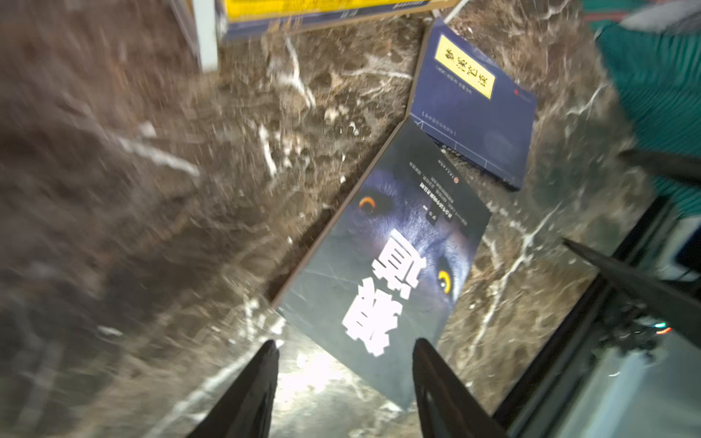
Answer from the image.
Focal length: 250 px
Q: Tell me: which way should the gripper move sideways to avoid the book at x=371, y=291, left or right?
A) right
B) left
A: B) left
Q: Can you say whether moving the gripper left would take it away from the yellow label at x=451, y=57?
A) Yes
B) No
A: A) Yes
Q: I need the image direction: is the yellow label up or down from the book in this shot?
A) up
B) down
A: A) up
